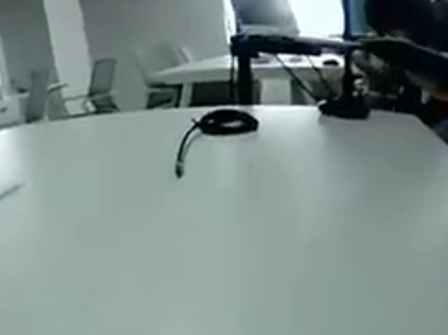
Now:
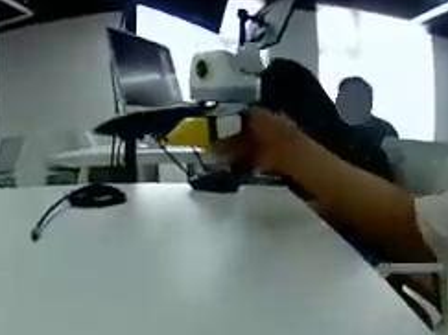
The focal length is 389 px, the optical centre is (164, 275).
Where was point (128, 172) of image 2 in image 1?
[242, 88]
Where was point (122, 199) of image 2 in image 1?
[254, 126]
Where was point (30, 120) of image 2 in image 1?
[121, 39]
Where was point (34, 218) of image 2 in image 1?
[172, 149]
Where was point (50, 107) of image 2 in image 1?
[141, 25]
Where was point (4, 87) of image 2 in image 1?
[90, 10]
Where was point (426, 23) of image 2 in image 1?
out of view
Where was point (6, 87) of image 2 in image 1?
[92, 9]
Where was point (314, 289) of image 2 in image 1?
out of view
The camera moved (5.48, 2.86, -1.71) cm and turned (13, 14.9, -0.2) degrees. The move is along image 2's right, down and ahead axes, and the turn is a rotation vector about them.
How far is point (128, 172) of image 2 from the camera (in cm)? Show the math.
Same point in image 1: (242, 88)
Lens distortion: too large to triangulate
Depth: about 105.7 cm
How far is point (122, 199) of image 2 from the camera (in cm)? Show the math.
Same point in image 1: (254, 126)
Lens distortion: too large to triangulate
Depth: about 61.2 cm
